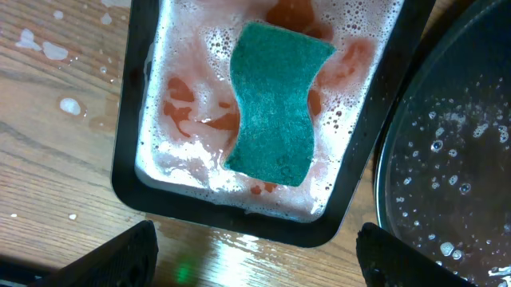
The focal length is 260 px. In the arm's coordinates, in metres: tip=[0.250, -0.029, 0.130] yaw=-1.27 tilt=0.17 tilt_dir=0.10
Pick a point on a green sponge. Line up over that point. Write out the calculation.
Green sponge: at (279, 58)
Spot straight below the gripper: (251, 149)
Error right in the picture ≈ 0.019 m
Error up in the picture ≈ 0.066 m
Picture right, in the arm's axes = (cos(yaw), sin(yaw)) = (cos(-1.27), sin(-1.27)) = (0.296, -0.955)
Picture up, in the arm's axes = (-sin(yaw), cos(yaw)) = (0.955, 0.296)
Move = error right × picture right + error up × picture up = 0.019 × (0.296, -0.955) + 0.066 × (0.955, 0.296) = (0.069, 0.001) m
New position = tip + move = (0.250, -0.029) + (0.069, 0.001) = (0.319, -0.028) m
Distance to move = √(0.069² + 0.001²) = 0.069 m
Lined up already (within 0.02 m)? 0.069 ≥ 0.02, so no
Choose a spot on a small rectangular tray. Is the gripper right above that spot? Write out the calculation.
Small rectangular tray: at (153, 200)
Spot straight below the gripper: (251, 149)
Error right in the picture ≈ -0.083 m
Error up in the picture ≈ -0.050 m
Picture right, in the arm's axes = (cos(yaw), sin(yaw)) = (cos(-1.27), sin(-1.27)) = (0.296, -0.955)
Picture up, in the arm's axes = (-sin(yaw), cos(yaw)) = (0.955, 0.296)
Move = error right × picture right + error up × picture up = -0.083 × (0.296, -0.955) + (-0.050) × (0.955, 0.296) = (-0.072, 0.064) m
New position = tip + move = (0.250, -0.029) + (-0.072, 0.064) = (0.178, 0.035) m
Distance to move = √((-0.072)² + 0.064²) = 0.096 m
Lined up (within 0.02 m)? 0.096 ≥ 0.02, so no
